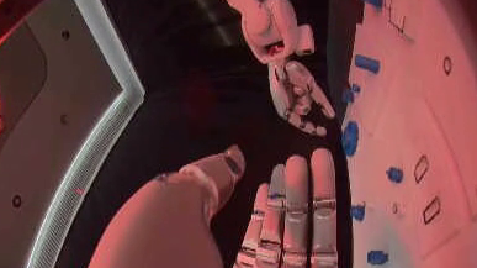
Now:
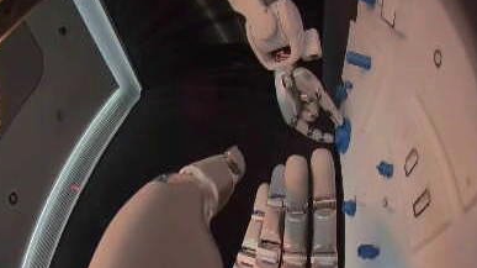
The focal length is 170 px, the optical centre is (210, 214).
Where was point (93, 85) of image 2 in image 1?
[96, 88]
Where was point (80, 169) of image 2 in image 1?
[84, 172]
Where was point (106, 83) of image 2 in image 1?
[110, 86]
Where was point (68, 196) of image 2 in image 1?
[72, 199]
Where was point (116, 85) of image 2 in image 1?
[120, 89]
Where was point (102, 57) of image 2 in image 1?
[106, 60]
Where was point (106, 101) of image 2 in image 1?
[110, 105]
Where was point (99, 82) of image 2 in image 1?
[102, 85]
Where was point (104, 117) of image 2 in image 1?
[107, 120]
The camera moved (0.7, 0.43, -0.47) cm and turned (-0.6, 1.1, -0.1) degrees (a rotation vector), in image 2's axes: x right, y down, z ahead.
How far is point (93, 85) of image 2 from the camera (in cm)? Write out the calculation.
Match in image 1: (96, 88)
Lens distortion: too large to triangulate
Estimated depth ≈ 84.8 cm
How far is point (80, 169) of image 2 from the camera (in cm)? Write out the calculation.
Match in image 1: (84, 172)
Lens distortion: too large to triangulate
Estimated depth ≈ 92.2 cm
